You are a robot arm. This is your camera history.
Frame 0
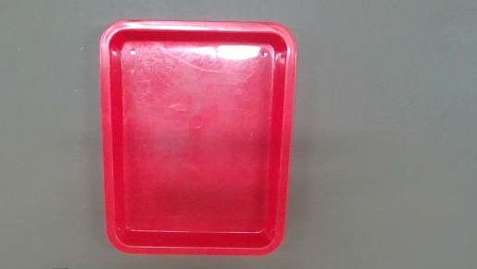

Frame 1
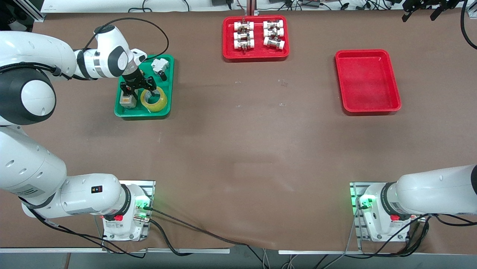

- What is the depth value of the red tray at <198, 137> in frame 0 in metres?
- 0.526 m
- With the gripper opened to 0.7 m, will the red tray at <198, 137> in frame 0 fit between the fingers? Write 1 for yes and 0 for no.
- 1
